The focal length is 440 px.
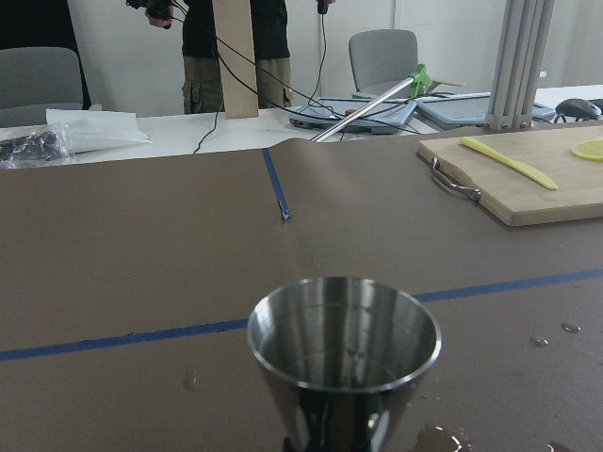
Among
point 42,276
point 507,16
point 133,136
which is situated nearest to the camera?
point 42,276

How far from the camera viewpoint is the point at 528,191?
0.47m

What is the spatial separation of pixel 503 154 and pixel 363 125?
20.49 inches

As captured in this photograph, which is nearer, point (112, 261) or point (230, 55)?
point (112, 261)

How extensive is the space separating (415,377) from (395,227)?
0.950 feet

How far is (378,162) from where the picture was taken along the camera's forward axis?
1.983ft

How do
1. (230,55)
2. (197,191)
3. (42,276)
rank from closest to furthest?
(42,276) → (197,191) → (230,55)

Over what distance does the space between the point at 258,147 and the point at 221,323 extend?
740 millimetres

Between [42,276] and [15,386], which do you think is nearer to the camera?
[15,386]

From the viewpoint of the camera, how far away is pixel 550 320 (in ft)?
1.03

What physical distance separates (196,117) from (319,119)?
400 mm

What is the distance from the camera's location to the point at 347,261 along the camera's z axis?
390 mm

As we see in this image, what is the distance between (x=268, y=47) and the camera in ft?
4.98

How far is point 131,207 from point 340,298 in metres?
0.36

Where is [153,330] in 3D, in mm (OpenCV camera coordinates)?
(-109, 75, 319)

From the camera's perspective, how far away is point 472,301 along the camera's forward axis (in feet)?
1.10

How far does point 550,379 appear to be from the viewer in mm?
268

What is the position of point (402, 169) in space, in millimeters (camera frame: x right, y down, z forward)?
(133, -79, 580)

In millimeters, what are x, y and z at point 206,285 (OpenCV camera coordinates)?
(-79, 48, 365)

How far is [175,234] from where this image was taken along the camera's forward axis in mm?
444

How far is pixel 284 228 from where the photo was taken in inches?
17.65

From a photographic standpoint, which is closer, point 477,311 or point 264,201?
point 477,311

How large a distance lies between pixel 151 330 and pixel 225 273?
8.3 cm
